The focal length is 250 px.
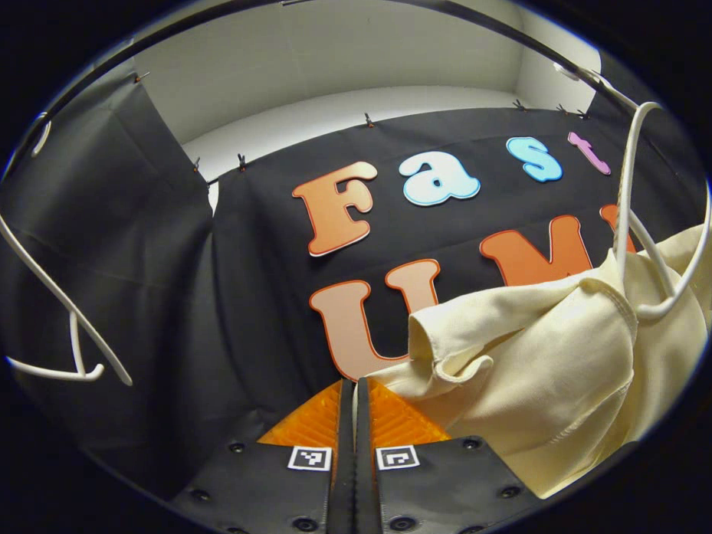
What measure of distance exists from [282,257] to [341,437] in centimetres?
63.5

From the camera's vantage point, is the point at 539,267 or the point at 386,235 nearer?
the point at 539,267

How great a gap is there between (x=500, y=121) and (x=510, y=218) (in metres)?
0.55

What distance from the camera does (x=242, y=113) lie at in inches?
57.56

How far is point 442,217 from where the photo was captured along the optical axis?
57.9cm

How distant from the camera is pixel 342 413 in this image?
0.10 metres

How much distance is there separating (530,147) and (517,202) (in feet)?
1.04

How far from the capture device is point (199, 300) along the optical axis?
580 millimetres

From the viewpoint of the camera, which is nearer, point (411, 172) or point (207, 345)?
point (207, 345)

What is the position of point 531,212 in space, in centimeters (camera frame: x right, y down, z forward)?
(46.5, -16.3, 51.4)

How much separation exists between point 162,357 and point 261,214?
578mm

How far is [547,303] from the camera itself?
0.14 meters

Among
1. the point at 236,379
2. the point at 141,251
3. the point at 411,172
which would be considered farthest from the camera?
the point at 411,172

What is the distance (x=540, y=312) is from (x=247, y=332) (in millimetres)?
644

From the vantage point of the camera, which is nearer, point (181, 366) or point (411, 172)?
point (181, 366)

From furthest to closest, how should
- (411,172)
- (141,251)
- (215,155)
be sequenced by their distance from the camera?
(215,155) → (411,172) → (141,251)

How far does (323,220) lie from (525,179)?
0.63 m

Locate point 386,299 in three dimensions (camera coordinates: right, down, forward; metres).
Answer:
(0.067, 0.080, 0.529)

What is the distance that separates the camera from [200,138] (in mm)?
1469

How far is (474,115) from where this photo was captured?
2.374 feet

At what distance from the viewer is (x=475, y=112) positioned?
0.73 meters

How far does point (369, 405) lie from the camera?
0.10 m

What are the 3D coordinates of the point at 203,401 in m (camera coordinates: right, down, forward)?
(-0.357, 0.361, 0.410)
